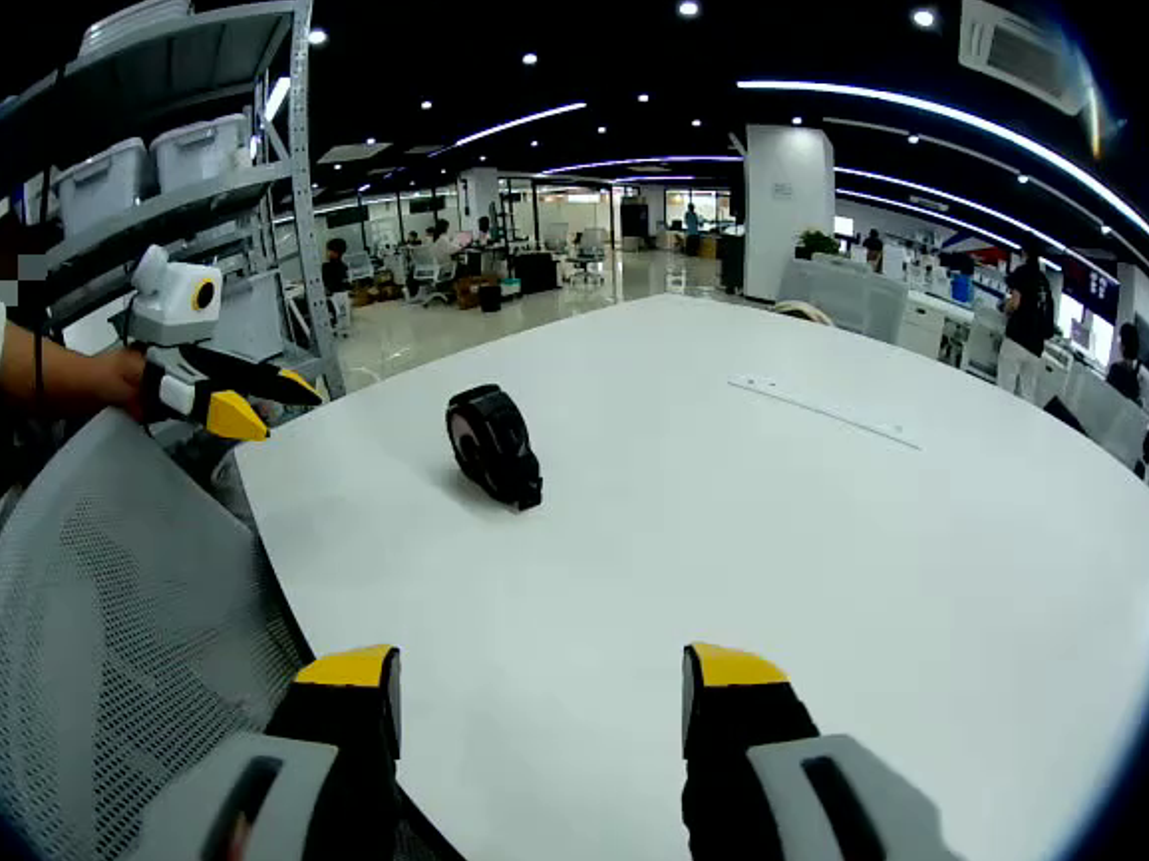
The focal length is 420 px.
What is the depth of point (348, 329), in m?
4.160
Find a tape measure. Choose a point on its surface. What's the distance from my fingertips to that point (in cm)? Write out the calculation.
Where the fingertips would meet: at (555, 645), depth ≈ 12.5 cm
Tape measure: at (493, 456), depth ≈ 33.3 cm
Ahead = object depth − fingertip depth = 33.3 − 12.5 = 20.8 cm
Right of the fingertips ≈ -4.3 cm
Down from the fingertips ≈ -5.9 cm
Total distance = √(ahead² + right² + down²) = √(20.8² + (-4.3)² + (-5.9)²) = 22.0 cm
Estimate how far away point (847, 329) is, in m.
0.941
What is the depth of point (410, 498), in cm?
36.9
